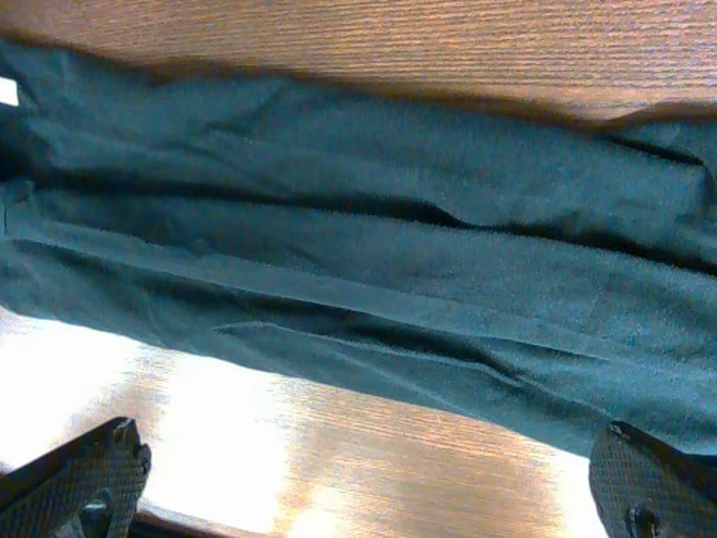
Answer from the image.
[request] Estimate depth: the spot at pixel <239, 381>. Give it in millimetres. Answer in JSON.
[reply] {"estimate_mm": 333}
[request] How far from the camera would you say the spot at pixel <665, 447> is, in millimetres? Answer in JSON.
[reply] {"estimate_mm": 78}
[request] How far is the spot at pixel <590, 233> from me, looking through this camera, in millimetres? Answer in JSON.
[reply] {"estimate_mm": 215}
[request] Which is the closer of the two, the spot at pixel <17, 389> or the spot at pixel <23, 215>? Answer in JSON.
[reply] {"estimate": "spot at pixel <23, 215>"}
